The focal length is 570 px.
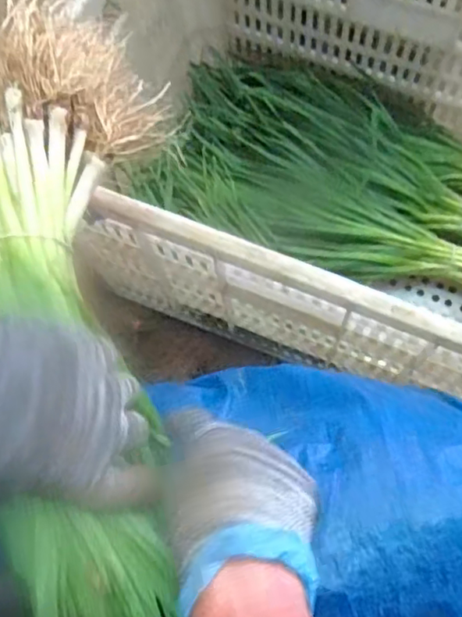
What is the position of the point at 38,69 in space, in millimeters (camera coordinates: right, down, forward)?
(-109, -135, 340)

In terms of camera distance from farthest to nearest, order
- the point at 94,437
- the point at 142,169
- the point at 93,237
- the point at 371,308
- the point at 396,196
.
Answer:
the point at 142,169, the point at 396,196, the point at 93,237, the point at 371,308, the point at 94,437

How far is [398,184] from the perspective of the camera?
78.4 centimetres

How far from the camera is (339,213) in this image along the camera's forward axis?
78.6 cm

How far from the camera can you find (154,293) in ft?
2.714

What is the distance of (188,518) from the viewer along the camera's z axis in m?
0.264

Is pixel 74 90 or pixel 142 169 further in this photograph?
pixel 142 169

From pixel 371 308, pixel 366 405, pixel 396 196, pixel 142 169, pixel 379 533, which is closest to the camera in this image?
pixel 379 533

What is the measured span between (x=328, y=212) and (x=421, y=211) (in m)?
0.128

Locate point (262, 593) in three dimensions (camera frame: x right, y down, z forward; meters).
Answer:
(0.013, 0.119, 0.235)

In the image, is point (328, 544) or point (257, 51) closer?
point (328, 544)

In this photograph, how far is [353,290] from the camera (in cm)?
48.3

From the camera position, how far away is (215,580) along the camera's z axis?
23.3cm

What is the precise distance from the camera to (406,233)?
0.770m

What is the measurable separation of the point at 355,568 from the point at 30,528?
18.1cm

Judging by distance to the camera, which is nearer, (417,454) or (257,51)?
(417,454)

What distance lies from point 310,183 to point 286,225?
0.228ft

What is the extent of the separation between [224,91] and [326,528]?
0.716 metres

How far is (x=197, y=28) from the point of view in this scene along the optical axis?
0.867 meters

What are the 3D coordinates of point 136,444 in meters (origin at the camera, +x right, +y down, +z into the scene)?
(-0.047, 0.068, 0.288)

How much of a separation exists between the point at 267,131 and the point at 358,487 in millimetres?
620

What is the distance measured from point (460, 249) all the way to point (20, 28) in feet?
2.014

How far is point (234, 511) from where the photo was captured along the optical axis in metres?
0.262
